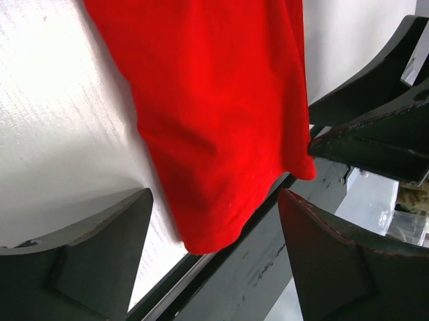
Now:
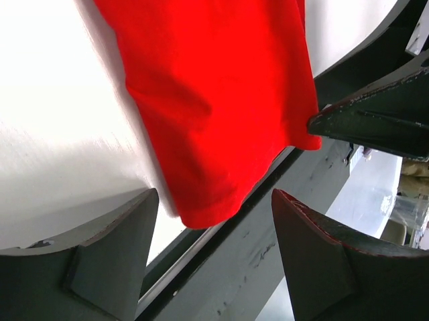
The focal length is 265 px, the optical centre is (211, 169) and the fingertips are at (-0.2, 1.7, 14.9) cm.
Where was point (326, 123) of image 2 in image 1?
[326, 146]
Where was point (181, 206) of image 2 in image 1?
[185, 232]
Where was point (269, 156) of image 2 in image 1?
[267, 183]
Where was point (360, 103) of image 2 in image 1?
[358, 130]
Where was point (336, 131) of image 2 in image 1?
[335, 154]
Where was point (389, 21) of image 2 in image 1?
[385, 53]
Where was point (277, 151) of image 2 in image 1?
[275, 178]
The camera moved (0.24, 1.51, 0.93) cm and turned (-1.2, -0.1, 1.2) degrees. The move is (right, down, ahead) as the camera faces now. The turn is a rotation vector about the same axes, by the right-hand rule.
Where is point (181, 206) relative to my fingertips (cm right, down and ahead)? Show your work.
Same point in image 1: (185, 232)
Lens distortion: small
With the camera's turn undone = (185, 232) rotated by (1.2, 0.1, -1.2) degrees = (187, 227)
Disparity in y = 227 − 206 = 21 px
Pixels from centre = 227 − 169 = 58 px
Depth = (focal length × move down − pixels from centre × move ahead) / disparity = (265 × 1.51 − 58 × 0.93) / 21 = (400.15 − 53.94) / 21 = 346.21 / 21 = 16.5 cm
Right of the camera = (x − centre x) × depth / focal length = (181 − 211) × 16.5 / 265 = -1.9 cm
Down from the camera = (y − centre y) × depth / focal length = (206 − 169) × 16.5 / 265 = 2.3 cm
Offset = (right, down, depth) − fingertips = (-1.9, 2.3, 16.5) − (-0.2, 1.7, 14.9) = (-1.7, 0.6, 1.6) cm
Would the fingertips close on that exact spot? maybe
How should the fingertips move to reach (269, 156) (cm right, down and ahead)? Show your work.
Same point in image 1: (267, 183)
Lens distortion: small
With the camera's turn undone = (267, 183) rotated by (1.2, 0.1, -1.2) degrees = (268, 176)
Disparity in y = 176 − 156 = 20 px
Pixels from centre = 176 − 169 = 7 px
Depth = (focal length × move down − pixels from centre × move ahead) / disparity = (265 × 1.51 − 7 × 0.93) / 20 = (400.15 − 6.51) / 20 = 393.64 / 20 = 19.7 cm
Right of the camera = (x − centre x) × depth / focal length = (269 − 211) × 19.7 / 265 = 4.3 cm
Down from the camera = (y − centre y) × depth / focal length = (156 − 169) × 19.7 / 265 = -1.0 cm
Offset = (right, down, depth) − fingertips = (4.3, -1.0, 19.7) − (-0.2, 1.7, 14.9) = (4.5, -2.7, 4.8) cm
Would the fingertips close on that exact spot? no
